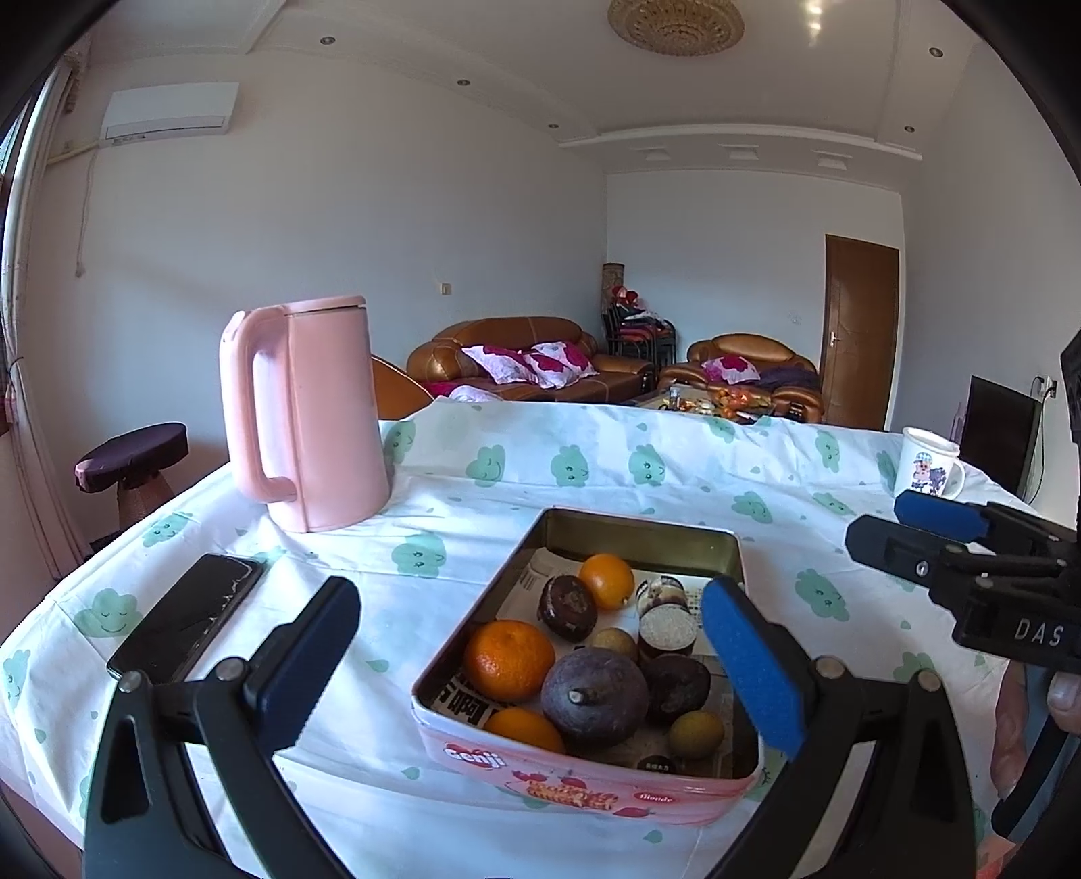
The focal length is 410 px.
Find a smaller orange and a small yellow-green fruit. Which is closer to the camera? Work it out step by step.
Smaller orange: pixel (607, 580), depth ≈ 25.7 cm
Small yellow-green fruit: pixel (696, 734), depth ≈ 14.9 cm
Comparison: 14.9 < 25.7
Closer: small yellow-green fruit
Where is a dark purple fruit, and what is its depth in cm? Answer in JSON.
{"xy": [595, 697], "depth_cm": 15.1}
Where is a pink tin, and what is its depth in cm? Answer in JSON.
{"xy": [575, 788], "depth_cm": 12.6}
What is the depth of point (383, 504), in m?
0.406
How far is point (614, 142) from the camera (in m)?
3.162
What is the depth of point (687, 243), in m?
3.880
